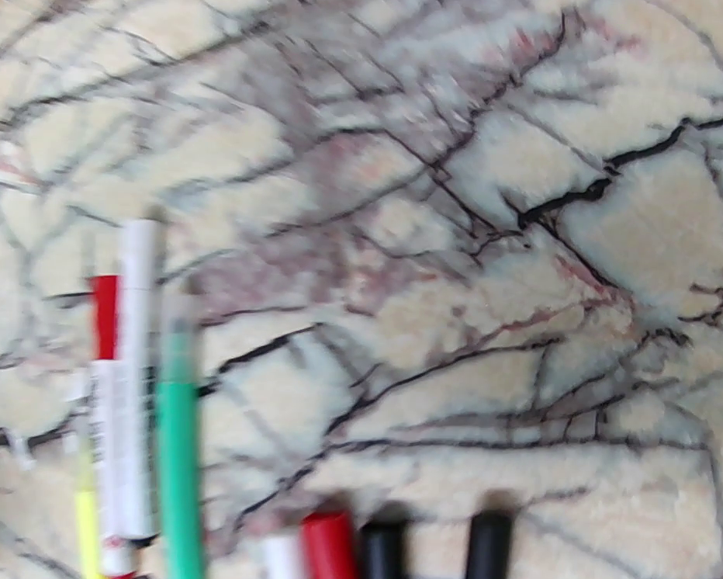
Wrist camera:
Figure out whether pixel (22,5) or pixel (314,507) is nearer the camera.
Pixel (314,507) is nearer the lens.

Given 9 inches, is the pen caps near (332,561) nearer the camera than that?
Yes.

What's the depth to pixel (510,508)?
Roughly 6.1 inches from the viewpoint.

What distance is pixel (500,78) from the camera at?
About 7.1 inches from the camera.

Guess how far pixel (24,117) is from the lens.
Roughly 11.6 inches.

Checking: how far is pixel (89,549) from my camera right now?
Its depth is about 7.8 inches.

